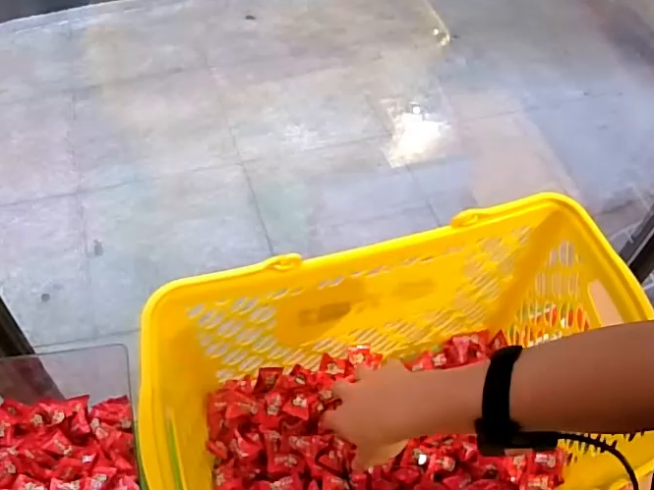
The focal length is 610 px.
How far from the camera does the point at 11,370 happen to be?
69.6cm

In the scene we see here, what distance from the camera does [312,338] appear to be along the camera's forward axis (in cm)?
65.6

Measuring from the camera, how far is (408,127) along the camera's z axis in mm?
2481

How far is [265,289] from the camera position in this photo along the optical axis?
559 millimetres

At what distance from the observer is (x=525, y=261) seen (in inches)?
26.99

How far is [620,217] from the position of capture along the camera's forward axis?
2.37 m

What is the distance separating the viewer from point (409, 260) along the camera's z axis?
607 millimetres

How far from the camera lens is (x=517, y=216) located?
23.82 inches
